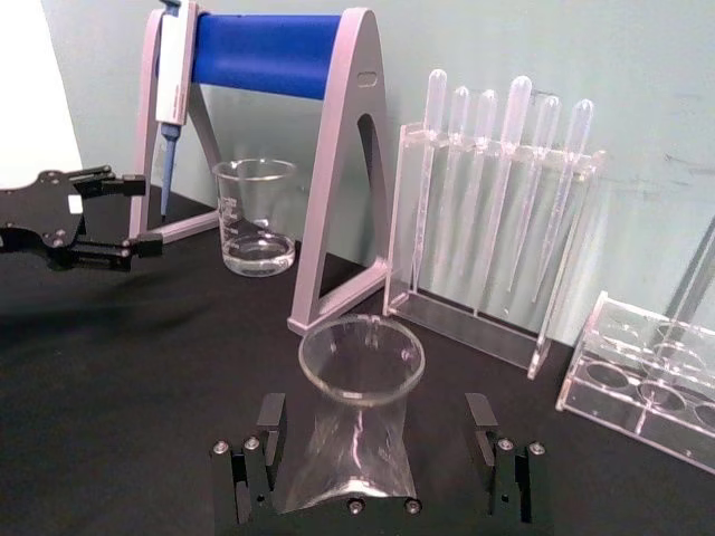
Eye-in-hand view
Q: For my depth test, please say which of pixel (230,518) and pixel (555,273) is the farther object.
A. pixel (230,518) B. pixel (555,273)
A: B
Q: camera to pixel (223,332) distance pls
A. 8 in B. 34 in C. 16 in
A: C
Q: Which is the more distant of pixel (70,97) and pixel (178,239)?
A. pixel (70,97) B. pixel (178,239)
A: A
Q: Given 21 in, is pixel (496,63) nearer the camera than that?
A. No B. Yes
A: B
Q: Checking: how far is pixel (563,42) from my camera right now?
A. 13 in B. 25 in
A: A
